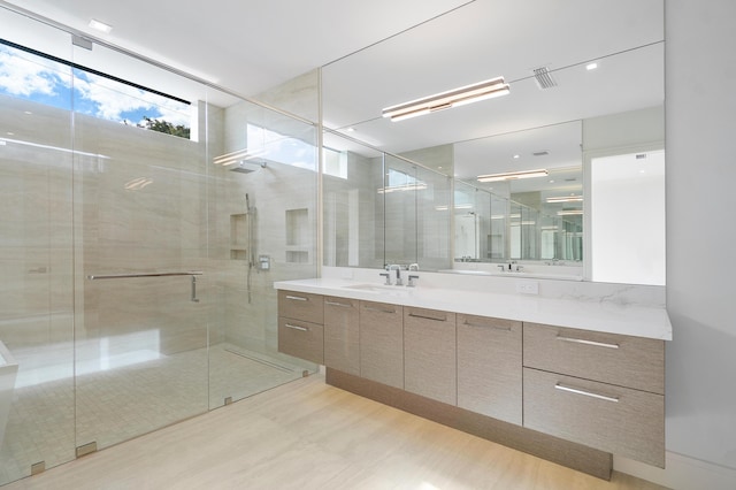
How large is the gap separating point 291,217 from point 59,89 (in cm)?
171

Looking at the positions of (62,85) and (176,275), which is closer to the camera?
(62,85)

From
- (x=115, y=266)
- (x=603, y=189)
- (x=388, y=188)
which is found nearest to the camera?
(x=603, y=189)

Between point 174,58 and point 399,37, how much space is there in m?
1.89

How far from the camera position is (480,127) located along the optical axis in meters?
2.28

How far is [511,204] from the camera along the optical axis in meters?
2.12

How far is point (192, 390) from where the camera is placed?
245cm

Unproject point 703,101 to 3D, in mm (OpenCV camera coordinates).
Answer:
(1549, -661, 1611)

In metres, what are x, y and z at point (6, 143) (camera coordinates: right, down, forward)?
(-1.97, -0.55, 1.90)

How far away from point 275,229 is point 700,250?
2.79 metres

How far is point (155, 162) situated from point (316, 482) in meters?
2.34

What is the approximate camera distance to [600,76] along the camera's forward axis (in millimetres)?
1848

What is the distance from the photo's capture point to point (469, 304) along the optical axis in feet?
5.74

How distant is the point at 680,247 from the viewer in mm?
1664

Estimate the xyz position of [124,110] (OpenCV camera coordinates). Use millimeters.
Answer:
(-1682, -927, 2412)

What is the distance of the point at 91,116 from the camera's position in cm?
217

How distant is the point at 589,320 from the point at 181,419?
8.01 feet

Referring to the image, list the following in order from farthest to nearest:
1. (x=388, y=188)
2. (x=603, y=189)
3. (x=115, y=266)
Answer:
(x=388, y=188) → (x=115, y=266) → (x=603, y=189)

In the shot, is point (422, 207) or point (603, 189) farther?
point (422, 207)

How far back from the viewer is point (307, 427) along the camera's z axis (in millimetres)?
2205

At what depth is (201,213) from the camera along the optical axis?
2.68 metres

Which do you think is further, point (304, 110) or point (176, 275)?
point (304, 110)

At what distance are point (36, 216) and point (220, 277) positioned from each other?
1.13 meters
